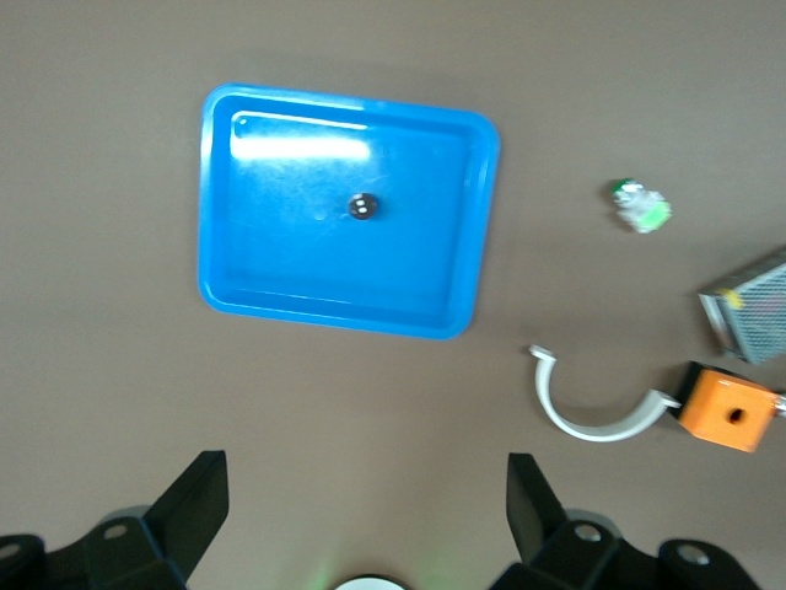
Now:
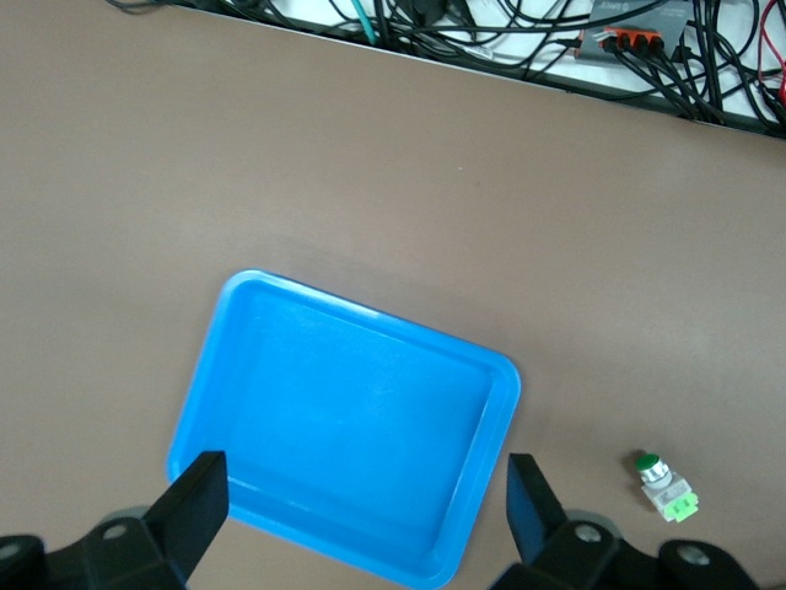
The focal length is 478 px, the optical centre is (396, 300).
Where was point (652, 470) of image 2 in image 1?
[626, 190]
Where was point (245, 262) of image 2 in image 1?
[216, 82]
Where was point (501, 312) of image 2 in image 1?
[469, 76]
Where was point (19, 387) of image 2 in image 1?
[45, 254]
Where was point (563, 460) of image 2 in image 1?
[547, 204]
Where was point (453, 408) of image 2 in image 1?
[442, 178]
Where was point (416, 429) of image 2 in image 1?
[413, 205]
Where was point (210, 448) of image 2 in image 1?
[233, 266]
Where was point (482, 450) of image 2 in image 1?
[474, 207]
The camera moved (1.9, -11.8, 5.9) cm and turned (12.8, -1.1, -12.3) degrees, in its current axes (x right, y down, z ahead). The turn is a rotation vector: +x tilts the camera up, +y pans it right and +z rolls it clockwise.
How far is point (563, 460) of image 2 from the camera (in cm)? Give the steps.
In image 1: (547, 204)
Lens distortion: small
With the camera's turn undone = (547, 204) rotated by (-12.8, 1.1, 12.3) degrees = (561, 346)
Shift in y = 346 - 460 = -114 px
Pixels from centre = 346 - 300 = 46 px
Depth = (focal length × move down - pixels from centre × move ahead) / shift = (478 × (-11.8) - 46 × 5.9) / (-114) = (-5640.4 - 271.4) / (-114) = -5911.8 / (-114) = 51.9 cm
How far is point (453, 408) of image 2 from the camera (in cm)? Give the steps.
In image 1: (442, 178)
Lens distortion: small
With the camera's turn undone = (442, 178) rotated by (-12.8, 1.1, 12.3) degrees = (463, 299)
Shift in y = 299 - 408 = -109 px
Pixels from centre = 299 - 300 = -1 px
Depth = (focal length × move down - pixels from centre × move ahead) / shift = (478 × (-11.8) - (-1) × 5.9) / (-109) = (-5640.4 - (-5.9)) / (-109) = -5634.5 / (-109) = 51.7 cm
